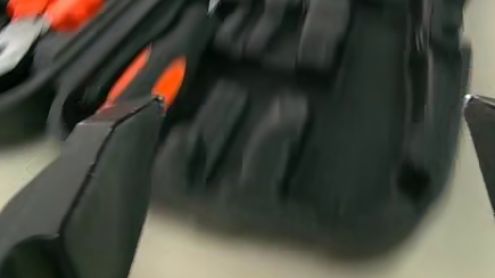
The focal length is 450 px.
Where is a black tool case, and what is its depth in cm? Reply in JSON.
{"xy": [310, 129], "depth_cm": 17.7}
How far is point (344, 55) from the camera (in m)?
0.214
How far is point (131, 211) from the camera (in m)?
0.081
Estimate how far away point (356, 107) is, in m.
0.191
